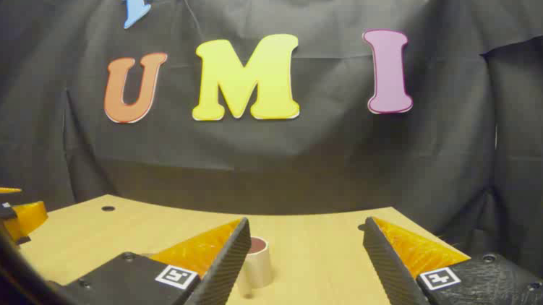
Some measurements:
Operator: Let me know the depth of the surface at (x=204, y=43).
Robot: Roughly 27.6 inches from the viewpoint.
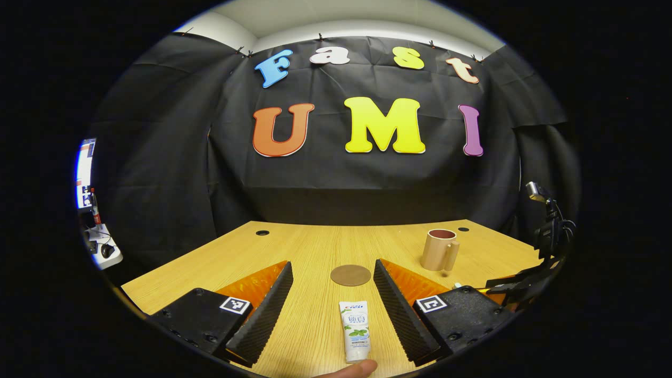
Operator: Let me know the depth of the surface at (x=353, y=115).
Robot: Roughly 26.1 inches from the viewpoint.
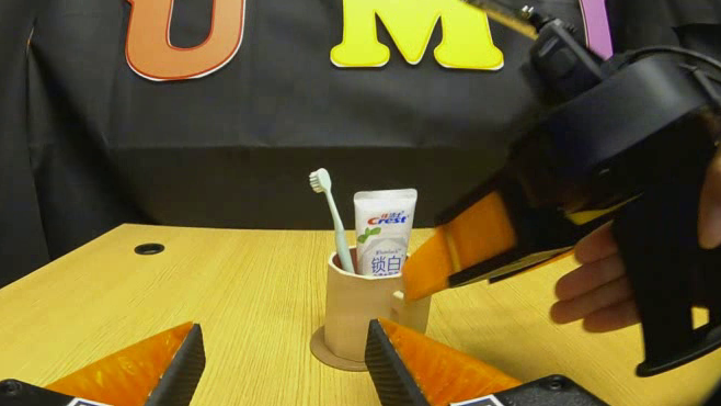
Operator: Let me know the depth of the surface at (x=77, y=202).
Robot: Roughly 21.2 inches from the viewpoint.
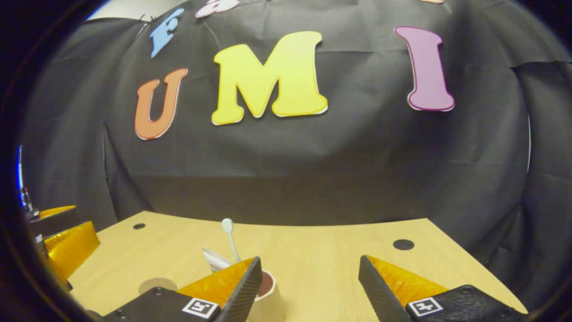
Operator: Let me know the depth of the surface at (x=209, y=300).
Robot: Roughly 2.9 inches from the viewpoint.
